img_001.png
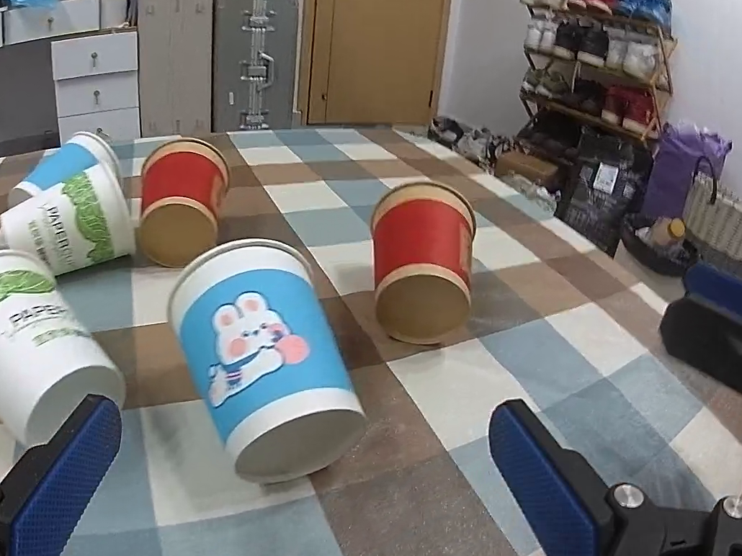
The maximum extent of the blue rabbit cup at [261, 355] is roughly 10.3 centimeters.
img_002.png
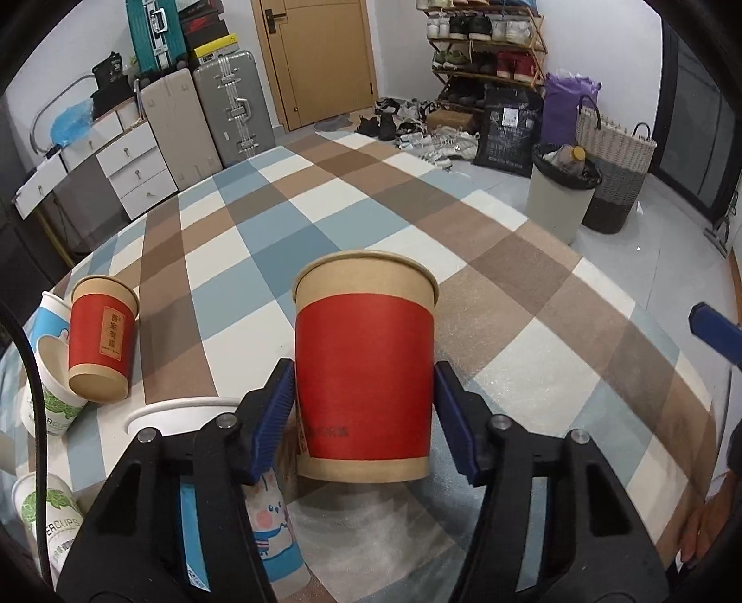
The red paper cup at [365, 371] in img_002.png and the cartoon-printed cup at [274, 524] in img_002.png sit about 7.0 centimeters from each other.
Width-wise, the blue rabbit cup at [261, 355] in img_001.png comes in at 5.9 centimeters.
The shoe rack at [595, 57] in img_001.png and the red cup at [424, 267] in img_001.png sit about 176.4 centimeters from each other.
